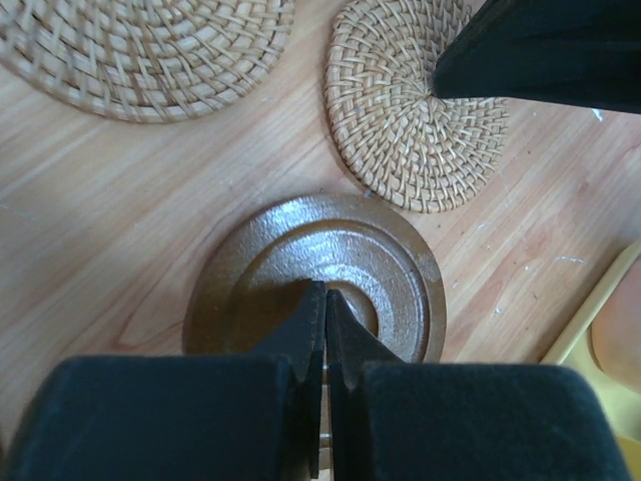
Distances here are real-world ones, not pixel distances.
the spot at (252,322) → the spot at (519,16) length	13.6 centimetres
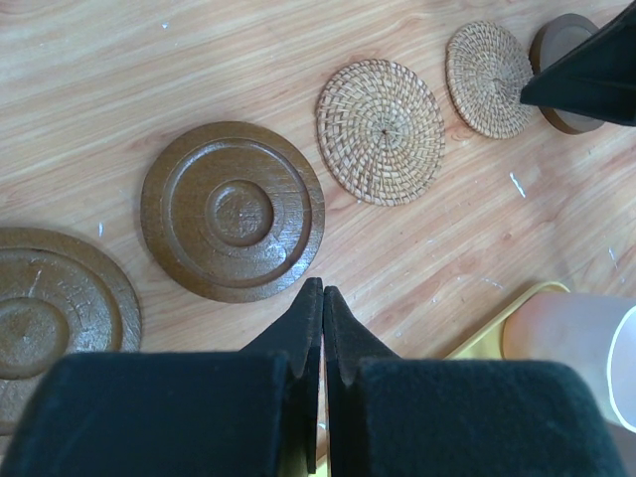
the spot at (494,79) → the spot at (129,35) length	27.5 centimetres
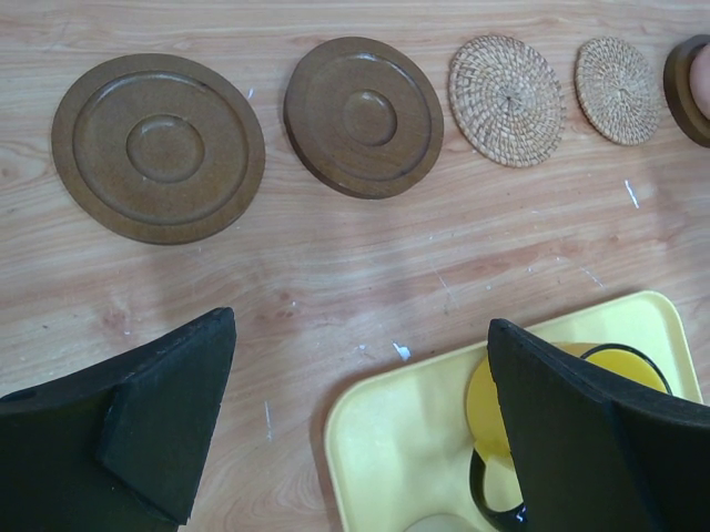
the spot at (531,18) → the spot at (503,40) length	4.7 centimetres
